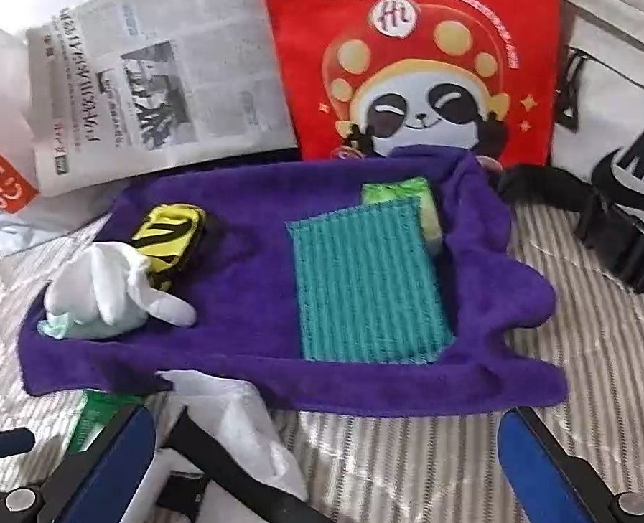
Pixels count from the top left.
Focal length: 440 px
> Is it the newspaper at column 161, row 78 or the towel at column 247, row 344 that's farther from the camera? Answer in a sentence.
It's the newspaper.
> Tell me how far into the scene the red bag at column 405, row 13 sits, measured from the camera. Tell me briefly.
Somewhere near 297 mm.
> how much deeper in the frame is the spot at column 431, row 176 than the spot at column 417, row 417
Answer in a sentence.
The spot at column 431, row 176 is 119 mm farther back.
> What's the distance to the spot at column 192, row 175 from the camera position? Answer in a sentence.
I'd say 416 mm.
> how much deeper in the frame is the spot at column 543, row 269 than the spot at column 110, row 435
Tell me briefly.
Estimated 209 mm.
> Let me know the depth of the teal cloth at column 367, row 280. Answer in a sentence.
It's about 273 mm away.
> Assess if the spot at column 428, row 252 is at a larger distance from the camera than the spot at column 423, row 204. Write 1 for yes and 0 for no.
0
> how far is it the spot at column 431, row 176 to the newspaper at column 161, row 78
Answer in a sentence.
It comes to 263 mm.
